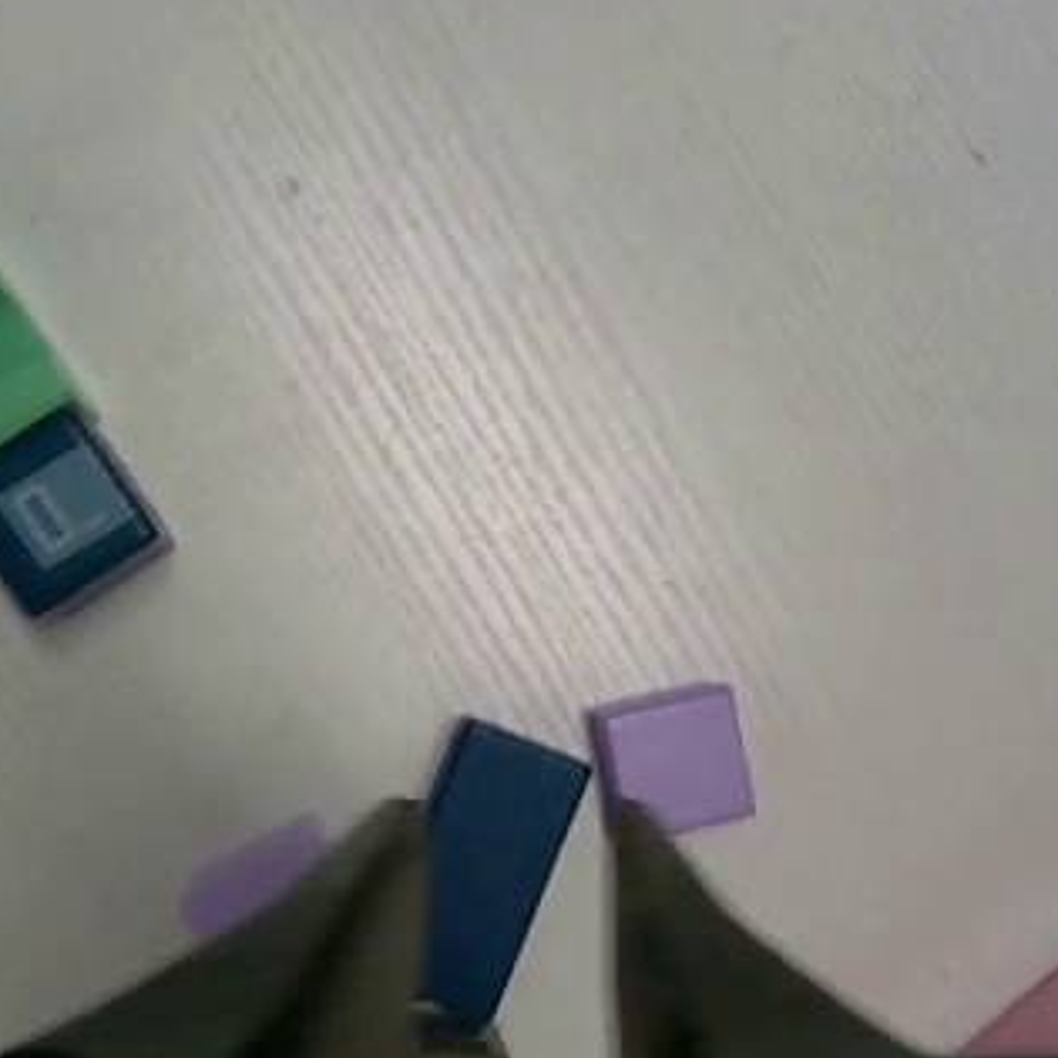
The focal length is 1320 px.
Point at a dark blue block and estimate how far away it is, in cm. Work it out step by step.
Position in the image: (505, 801)
Edge pixels: (427, 996), (526, 740)
Span in pixels = √((526 − 427)² + (996 − 740)²) = 274 px
Real span ≈ 5.8 cm
Depth = focal length × real span / span in pixels = 1320 × 5.8 / 274 = 27.9 cm
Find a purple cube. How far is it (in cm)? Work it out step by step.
Position in the image: (670, 747)
Edge pixels: (602, 775), (744, 747)
Span in pixels = √((744 − 602)² + (775 − 747)²) = 145 px
Real span ≈ 3.2 cm
Depth = focal length × real span / span in pixels = 1320 × 3.2 / 145 = 29.1 cm
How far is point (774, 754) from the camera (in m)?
0.30
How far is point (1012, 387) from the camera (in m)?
0.31
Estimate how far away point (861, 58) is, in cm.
30.0
